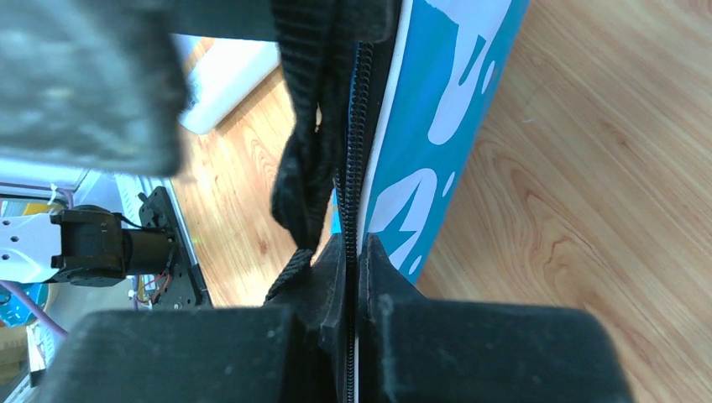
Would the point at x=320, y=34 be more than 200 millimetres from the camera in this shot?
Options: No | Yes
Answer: No
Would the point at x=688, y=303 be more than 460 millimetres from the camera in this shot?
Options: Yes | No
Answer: No
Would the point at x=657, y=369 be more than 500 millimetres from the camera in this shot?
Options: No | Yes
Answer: No
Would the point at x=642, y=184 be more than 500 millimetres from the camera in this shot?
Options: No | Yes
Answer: No
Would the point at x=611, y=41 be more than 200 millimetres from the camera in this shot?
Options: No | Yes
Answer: Yes
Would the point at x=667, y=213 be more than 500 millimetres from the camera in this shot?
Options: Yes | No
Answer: No
